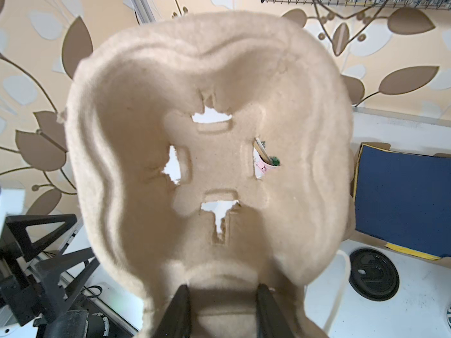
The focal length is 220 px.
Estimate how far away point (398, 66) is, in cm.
51.6
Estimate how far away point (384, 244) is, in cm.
42.0
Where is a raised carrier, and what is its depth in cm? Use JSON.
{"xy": [208, 86], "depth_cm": 8.1}
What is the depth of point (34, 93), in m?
0.531
